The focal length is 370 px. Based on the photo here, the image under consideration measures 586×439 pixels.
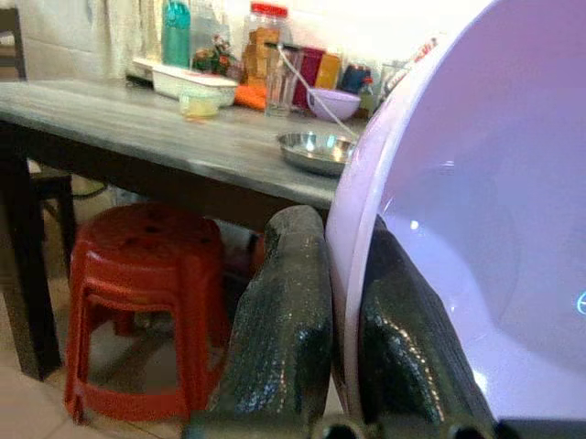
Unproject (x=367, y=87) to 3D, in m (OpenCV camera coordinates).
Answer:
(0.197, -0.333, 0.970)

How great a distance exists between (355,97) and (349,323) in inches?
37.17

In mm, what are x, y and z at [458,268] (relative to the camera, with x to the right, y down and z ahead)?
(58, 19, 129)

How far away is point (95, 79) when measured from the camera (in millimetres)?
930

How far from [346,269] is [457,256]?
0.081m

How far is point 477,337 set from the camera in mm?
134

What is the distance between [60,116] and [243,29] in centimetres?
61.9

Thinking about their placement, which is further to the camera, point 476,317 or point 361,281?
point 476,317

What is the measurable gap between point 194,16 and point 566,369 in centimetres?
120.5

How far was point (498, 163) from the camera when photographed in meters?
0.120

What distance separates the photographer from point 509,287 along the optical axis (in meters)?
0.134

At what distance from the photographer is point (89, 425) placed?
0.864 metres

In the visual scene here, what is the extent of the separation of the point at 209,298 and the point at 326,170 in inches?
17.69

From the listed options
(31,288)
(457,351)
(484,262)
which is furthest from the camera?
(31,288)

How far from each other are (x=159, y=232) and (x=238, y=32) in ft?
2.191

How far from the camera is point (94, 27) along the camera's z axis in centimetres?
116.5

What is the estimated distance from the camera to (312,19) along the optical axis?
1.030 metres

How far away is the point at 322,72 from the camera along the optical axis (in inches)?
38.78

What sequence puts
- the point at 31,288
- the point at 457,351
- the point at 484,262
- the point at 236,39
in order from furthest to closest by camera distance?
1. the point at 236,39
2. the point at 31,288
3. the point at 484,262
4. the point at 457,351

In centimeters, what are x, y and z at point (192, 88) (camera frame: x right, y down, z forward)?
(-21.6, -27.4, 80.5)

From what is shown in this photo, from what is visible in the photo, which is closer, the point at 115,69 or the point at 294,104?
the point at 294,104

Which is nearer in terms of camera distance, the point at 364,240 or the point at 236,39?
the point at 364,240

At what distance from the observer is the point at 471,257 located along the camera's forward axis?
13.0 cm
